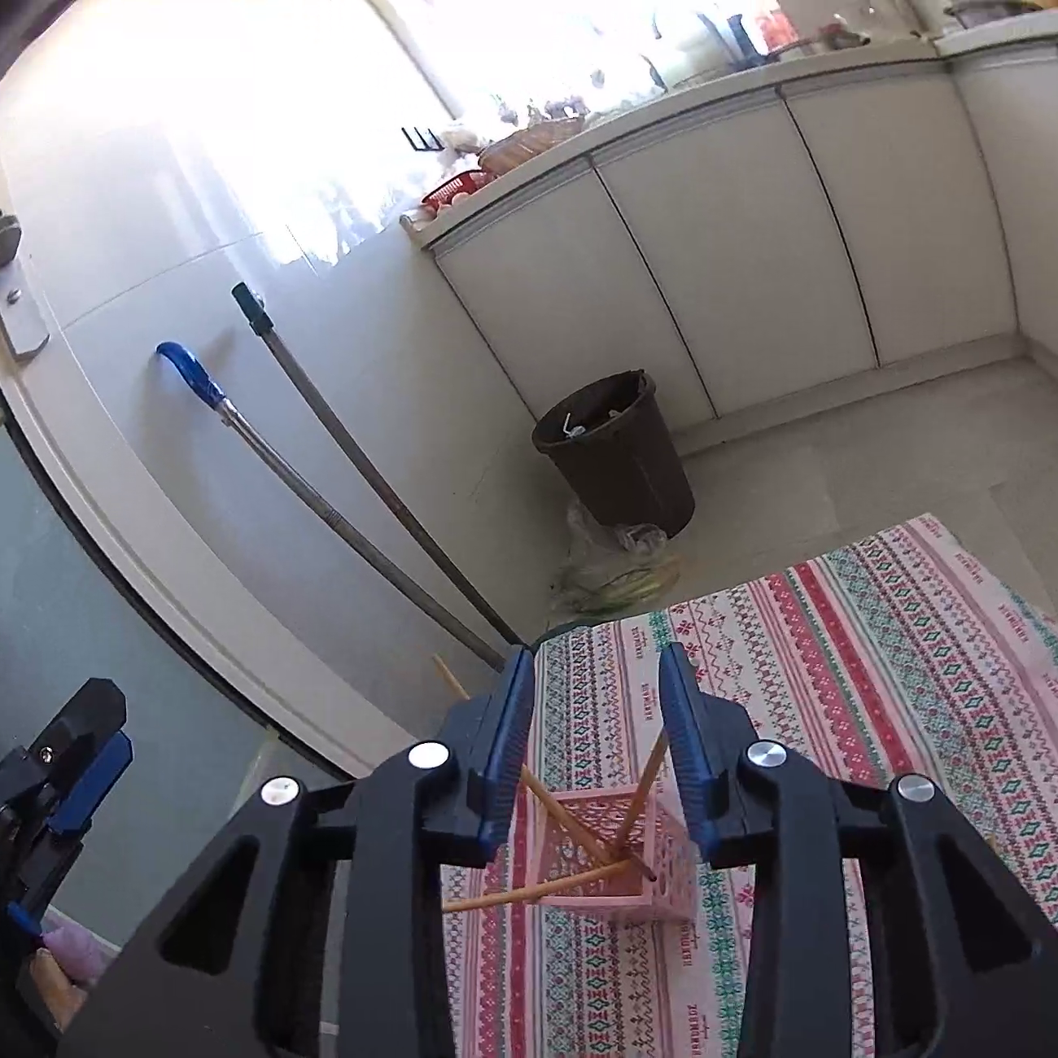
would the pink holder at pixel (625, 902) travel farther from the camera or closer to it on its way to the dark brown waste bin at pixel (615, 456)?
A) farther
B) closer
A) farther
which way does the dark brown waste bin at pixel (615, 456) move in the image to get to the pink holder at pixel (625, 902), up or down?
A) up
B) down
B) down
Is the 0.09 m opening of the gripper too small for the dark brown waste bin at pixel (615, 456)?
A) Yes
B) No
A) Yes
